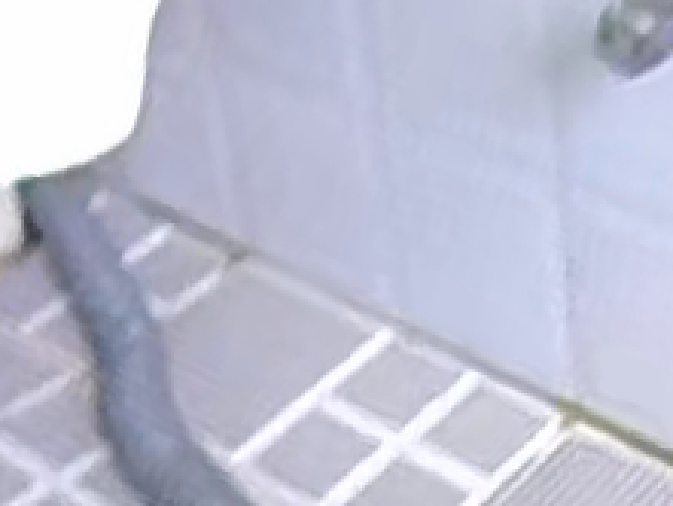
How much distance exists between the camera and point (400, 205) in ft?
3.641

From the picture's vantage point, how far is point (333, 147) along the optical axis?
44.73 inches

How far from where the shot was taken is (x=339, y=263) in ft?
3.922

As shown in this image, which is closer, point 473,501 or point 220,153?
point 473,501

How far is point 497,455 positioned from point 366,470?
7.8cm

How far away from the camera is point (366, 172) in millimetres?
1126

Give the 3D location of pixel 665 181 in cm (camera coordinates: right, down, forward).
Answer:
(17.3, -3.8, 92.9)

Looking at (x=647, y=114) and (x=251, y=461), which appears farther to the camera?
(x=251, y=461)

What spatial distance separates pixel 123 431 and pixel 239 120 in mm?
227

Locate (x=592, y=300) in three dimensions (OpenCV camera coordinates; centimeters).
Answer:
(14.6, 2.7, 100.5)

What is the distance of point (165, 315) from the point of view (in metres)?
1.166

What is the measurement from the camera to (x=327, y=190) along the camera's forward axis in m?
1.165

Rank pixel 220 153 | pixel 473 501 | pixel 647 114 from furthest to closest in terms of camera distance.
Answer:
1. pixel 220 153
2. pixel 473 501
3. pixel 647 114

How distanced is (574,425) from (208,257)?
1.100 ft

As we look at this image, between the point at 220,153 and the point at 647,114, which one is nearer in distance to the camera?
the point at 647,114

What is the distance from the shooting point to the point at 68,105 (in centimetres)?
76.4

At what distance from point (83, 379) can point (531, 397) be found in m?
0.291

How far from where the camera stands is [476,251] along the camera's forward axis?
3.496ft

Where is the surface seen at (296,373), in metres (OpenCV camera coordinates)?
(-0.025, 0.076, 1.126)

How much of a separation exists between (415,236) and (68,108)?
0.385 meters

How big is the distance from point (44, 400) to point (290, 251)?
19.8cm

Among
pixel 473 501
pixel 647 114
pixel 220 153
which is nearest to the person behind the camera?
pixel 647 114

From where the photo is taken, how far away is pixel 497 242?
1.045m
